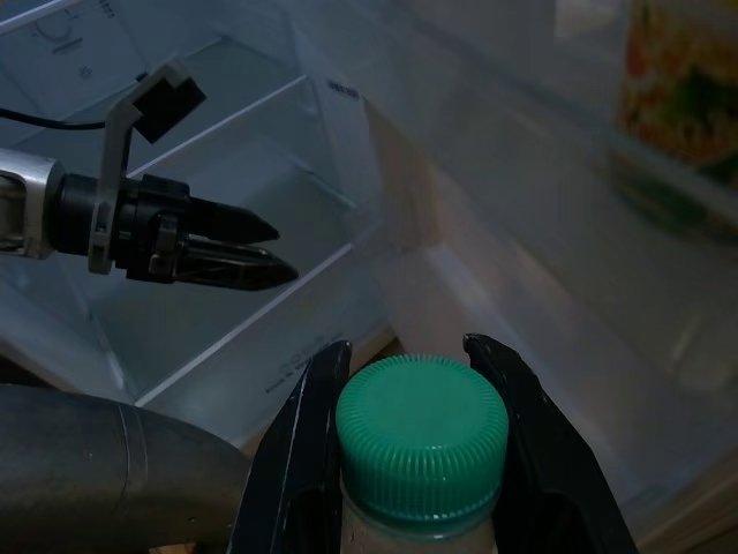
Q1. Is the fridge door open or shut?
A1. The fridge door is open.

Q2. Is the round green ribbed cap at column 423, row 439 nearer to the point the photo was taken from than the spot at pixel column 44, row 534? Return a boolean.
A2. true

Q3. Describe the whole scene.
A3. A dark gripper holds a bottle with a green ribbed cap in front of an open, dimly lit fridge. Another robot gripper with black fingers reaches in from the left, near the clear shelves. A container with a colourful food picture sits in the door rack at the upper right.

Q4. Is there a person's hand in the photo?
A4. No, there isn't.

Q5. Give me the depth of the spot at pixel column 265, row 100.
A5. 55.7 cm

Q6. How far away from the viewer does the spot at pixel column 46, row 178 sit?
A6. 26.3 cm

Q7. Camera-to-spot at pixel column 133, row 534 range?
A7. 29.8 cm

